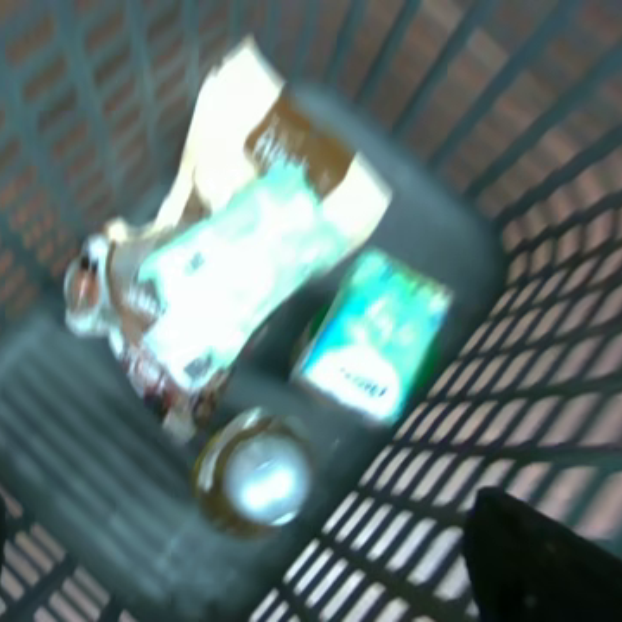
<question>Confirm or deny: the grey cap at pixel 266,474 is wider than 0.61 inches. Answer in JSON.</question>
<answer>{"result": true}</answer>
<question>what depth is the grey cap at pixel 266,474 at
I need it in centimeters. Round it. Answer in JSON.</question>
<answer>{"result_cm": 20}</answer>
